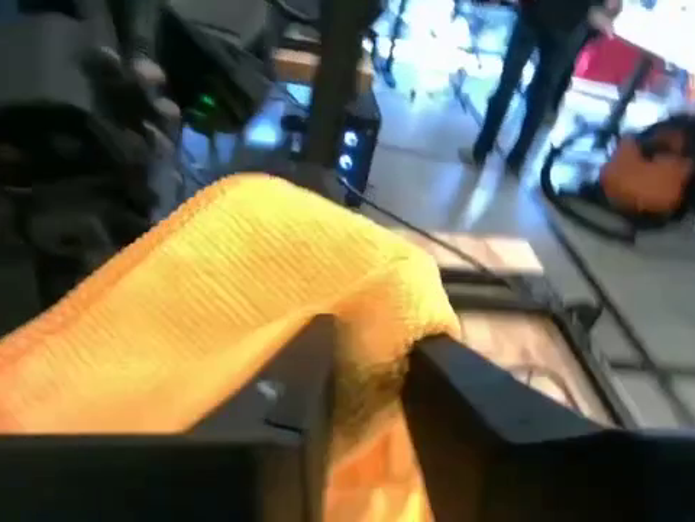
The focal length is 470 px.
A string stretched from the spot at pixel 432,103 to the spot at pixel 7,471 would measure 410.7 cm.
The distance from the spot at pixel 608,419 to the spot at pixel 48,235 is 60.3 cm.
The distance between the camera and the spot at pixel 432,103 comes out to 386.6 cm.
